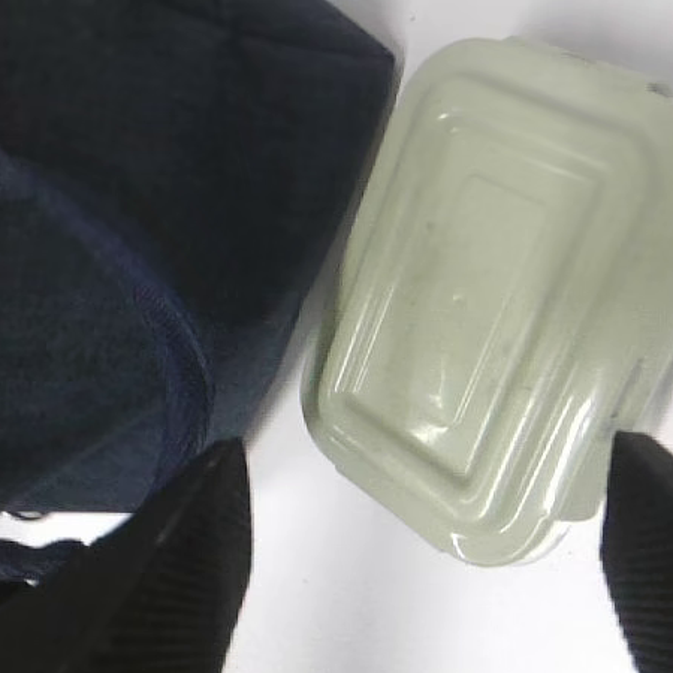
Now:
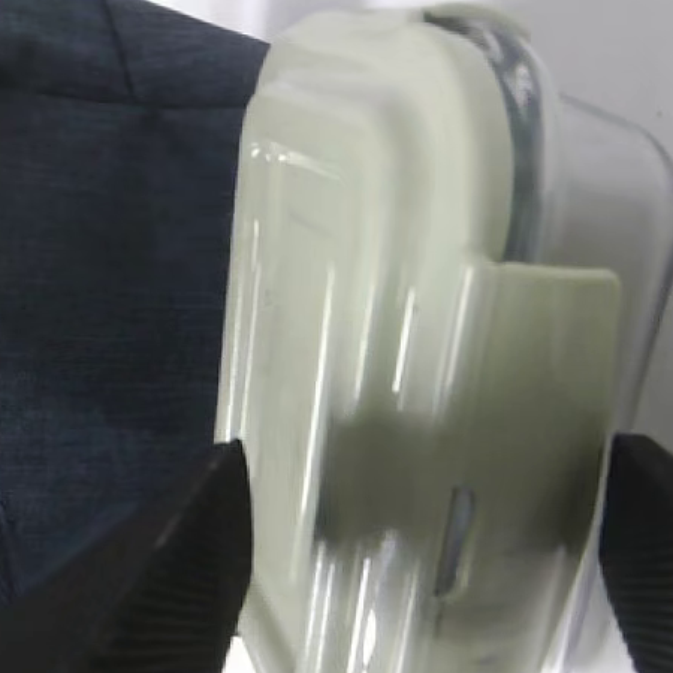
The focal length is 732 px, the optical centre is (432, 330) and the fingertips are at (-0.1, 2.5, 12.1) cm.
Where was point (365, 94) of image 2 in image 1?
[620, 127]
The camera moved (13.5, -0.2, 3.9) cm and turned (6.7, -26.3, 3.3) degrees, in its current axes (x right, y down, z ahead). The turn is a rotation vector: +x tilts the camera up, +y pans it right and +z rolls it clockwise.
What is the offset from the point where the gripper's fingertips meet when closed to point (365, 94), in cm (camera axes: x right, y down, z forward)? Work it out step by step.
In image 1: (620, 127)
Lens distortion: small
With the camera's turn undone = (620, 127) rotated by (-6.7, 26.3, -3.3) degrees = (1033, 153)
Shift in x = 1033 − 365 = 668 px
Pixels from centre = 1033 − 432 = 601 px
Depth = (focal length × move right − pixels from centre × move ahead) ÷ shift = (732 × 13.5 − 601 × 3.9) ÷ 668 = (9882 − 2343.9) ÷ 668 = 7538.1 ÷ 668 = 11.3 cm
Right of the camera = (x − centre x) × depth ÷ focal length = (365 − 432) × 11.3 ÷ 732 = -1.0 cm
Down from the camera = (y − centre y) × depth ÷ focal length = (94 − 330) × 11.3 ÷ 732 = -3.6 cm
From the fingertips = (right, down, depth) − fingertips = (-1.0, -3.6, 11.3) − (-0.1, 2.5, 12.1) = (-0.9, -6.1, -0.8) cm
Between the fingers? no
